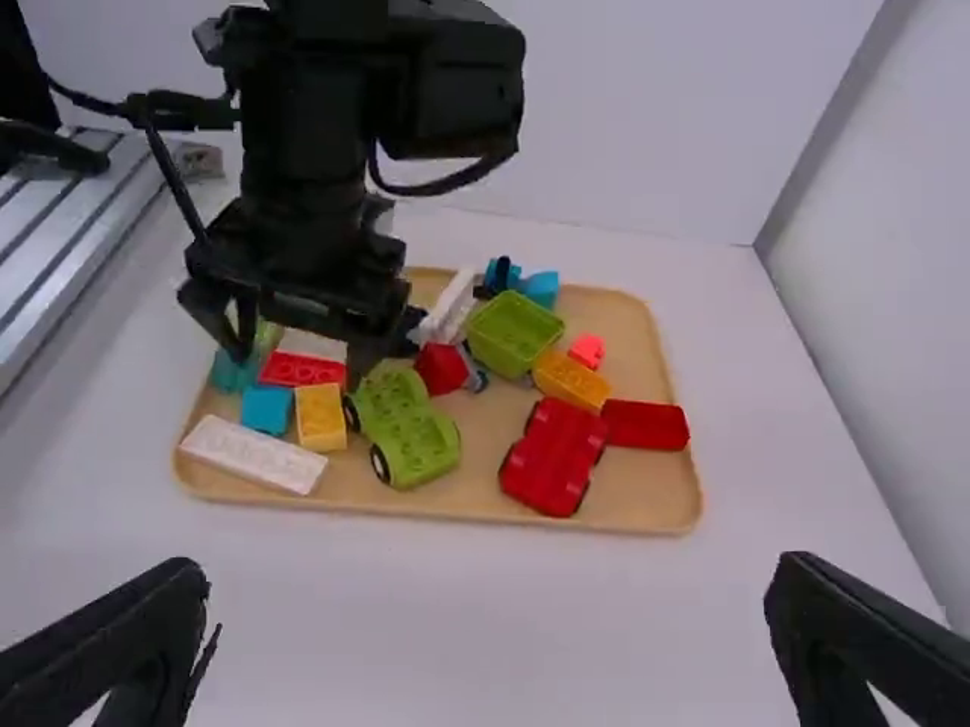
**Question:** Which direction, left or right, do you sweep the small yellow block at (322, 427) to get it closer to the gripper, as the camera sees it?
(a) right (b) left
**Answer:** a

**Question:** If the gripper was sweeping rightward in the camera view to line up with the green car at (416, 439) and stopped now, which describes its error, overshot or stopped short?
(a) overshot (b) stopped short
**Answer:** a

